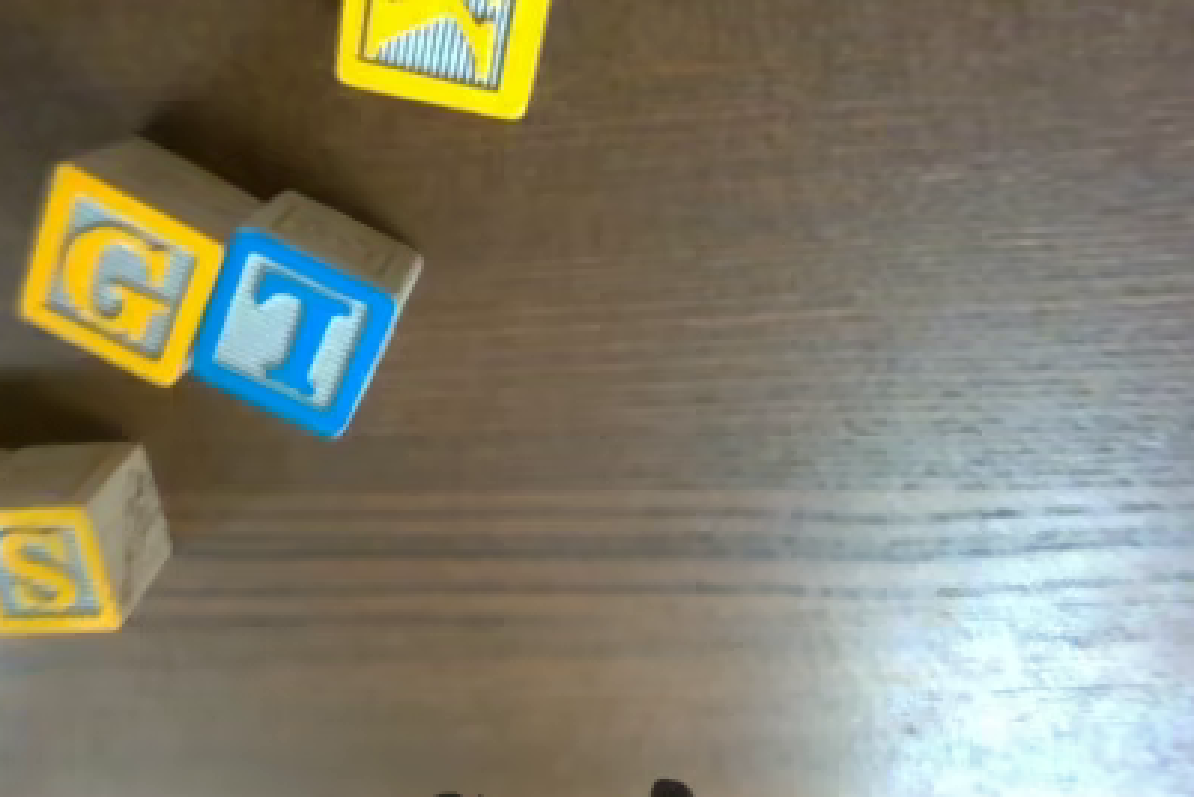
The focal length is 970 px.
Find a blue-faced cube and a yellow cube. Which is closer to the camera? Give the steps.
Blue-faced cube: at (314, 276), depth ≈ 16.4 cm
Yellow cube: at (449, 16), depth ≈ 14.3 cm
Compare the depths: 14.3 < 16.4
Closer: yellow cube
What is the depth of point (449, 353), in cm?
20.1
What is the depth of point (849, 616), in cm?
22.5
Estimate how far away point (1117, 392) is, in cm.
19.5
